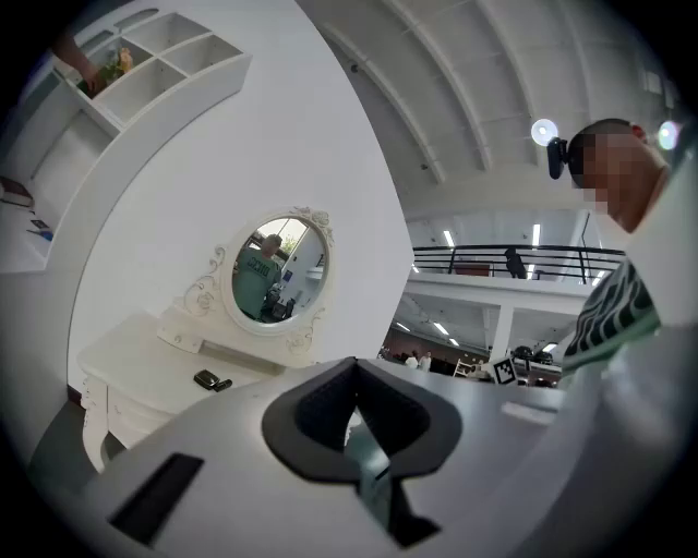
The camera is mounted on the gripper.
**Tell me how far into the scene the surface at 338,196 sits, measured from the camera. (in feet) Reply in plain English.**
Its depth is about 3.2 feet.

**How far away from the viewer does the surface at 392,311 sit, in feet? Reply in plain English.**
Maybe 4.9 feet.

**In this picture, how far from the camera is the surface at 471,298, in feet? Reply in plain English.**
It's roughly 8.6 feet from the lens.

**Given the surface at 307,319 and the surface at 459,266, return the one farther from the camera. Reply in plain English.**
The surface at 459,266 lies farther out.

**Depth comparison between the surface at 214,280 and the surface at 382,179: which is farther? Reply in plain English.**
Probably the surface at 382,179.

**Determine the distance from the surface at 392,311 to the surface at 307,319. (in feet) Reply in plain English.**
Approximately 2.8 feet.

